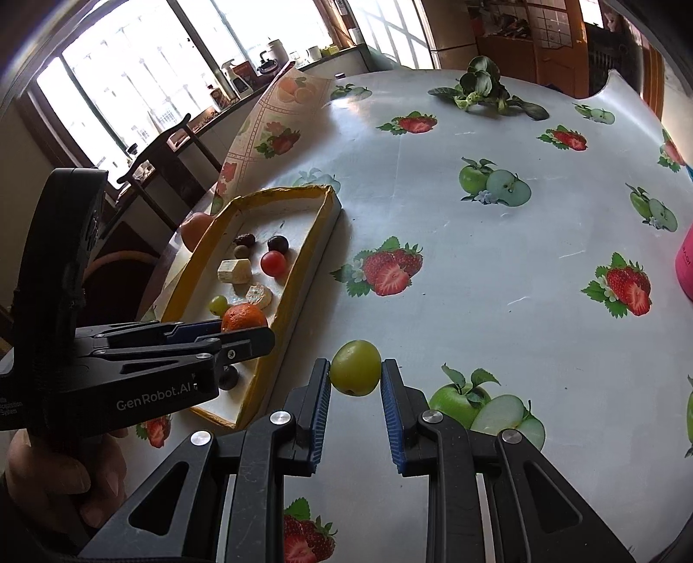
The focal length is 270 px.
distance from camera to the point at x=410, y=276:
25.0 centimeters
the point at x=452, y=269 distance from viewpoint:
23.7 centimeters
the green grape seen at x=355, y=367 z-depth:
11.4 centimeters
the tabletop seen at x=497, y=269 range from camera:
21.9 centimeters
